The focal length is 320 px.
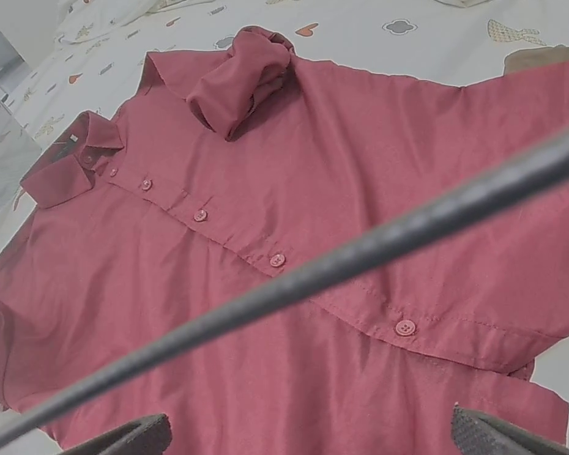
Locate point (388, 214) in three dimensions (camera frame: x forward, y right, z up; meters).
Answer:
(0.224, 0.075, 0.011)

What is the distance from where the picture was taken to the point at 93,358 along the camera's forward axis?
0.741 feet

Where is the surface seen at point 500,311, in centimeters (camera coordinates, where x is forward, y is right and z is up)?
(15.4, 12.5, -4.6)

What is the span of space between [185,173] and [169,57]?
198 millimetres

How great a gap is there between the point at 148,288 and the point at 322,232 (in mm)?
154

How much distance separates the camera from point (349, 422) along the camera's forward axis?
0.501ft

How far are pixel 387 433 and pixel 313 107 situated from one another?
0.923 ft

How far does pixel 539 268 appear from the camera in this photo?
155 millimetres

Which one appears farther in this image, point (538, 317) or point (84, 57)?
point (84, 57)

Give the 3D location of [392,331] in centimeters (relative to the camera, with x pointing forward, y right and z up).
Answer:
(17.5, 6.4, -6.1)

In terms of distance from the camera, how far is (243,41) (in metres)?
0.314

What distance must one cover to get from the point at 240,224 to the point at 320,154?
0.305 ft

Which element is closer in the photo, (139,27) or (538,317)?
(538,317)

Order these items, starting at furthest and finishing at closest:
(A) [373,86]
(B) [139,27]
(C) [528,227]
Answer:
(B) [139,27] → (A) [373,86] → (C) [528,227]

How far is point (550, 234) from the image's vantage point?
0.526ft

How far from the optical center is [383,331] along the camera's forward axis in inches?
6.95

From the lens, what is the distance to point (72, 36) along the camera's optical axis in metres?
0.966

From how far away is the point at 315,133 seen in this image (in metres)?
0.293

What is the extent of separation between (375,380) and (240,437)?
0.088 metres

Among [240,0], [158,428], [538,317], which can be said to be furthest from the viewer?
[240,0]

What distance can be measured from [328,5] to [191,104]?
1.130 ft

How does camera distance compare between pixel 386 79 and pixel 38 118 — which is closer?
pixel 386 79

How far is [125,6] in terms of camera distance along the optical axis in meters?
0.859
